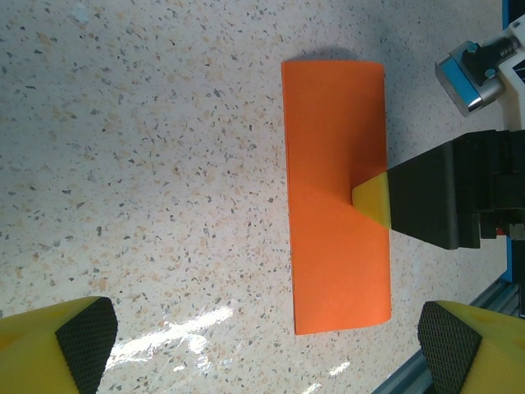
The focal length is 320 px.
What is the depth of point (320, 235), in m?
0.23
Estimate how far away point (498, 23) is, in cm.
52.0
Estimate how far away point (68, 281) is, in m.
0.14
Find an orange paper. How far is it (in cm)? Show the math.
Position in the image: (334, 98)
Opposite edges: (332, 61), (342, 328)
Apparent span = √((342 - 332)² + (328 - 61)²) = 267 px
Physical span ≈ 19.5 cm
Distance from the camera = focal length × physical span / apparent span = 320 × 19.5 / 267 = 23.4 cm
